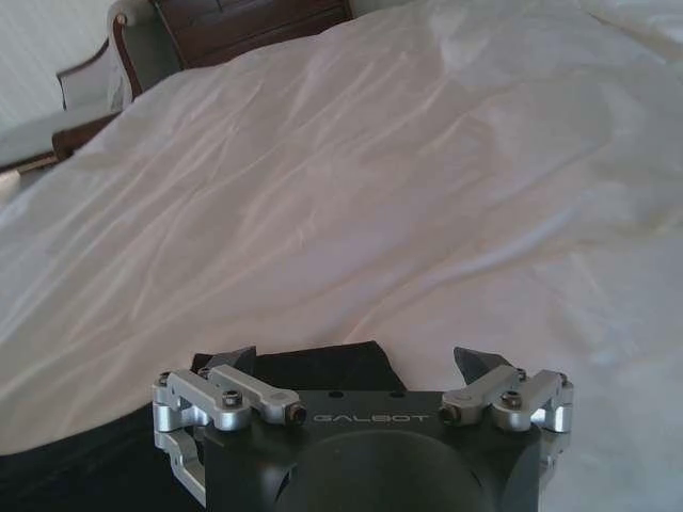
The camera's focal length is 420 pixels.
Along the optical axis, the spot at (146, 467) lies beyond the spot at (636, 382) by 4.6 centimetres.
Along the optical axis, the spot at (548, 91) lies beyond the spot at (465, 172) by 6.5 centimetres.
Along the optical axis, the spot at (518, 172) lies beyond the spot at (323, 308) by 6.1 centimetres.
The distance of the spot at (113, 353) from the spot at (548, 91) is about 53.3 centimetres.
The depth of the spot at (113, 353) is 36.1 centimetres.
